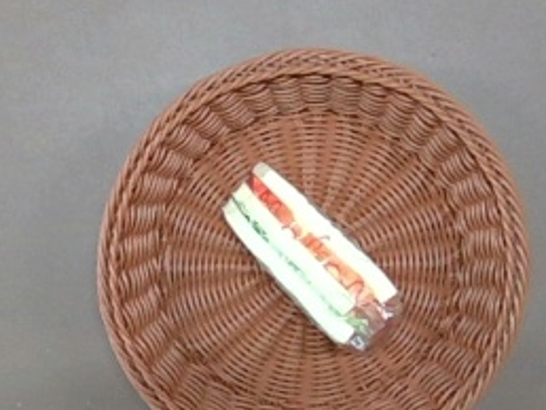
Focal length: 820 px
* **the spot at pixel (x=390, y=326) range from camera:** 60.3 centimetres
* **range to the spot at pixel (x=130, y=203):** 56.2 centimetres
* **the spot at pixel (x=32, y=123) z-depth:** 60.3 centimetres
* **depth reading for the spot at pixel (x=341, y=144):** 60.0 centimetres
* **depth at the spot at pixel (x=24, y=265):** 60.4 centimetres
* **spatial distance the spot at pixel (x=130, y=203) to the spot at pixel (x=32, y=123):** 10.6 centimetres
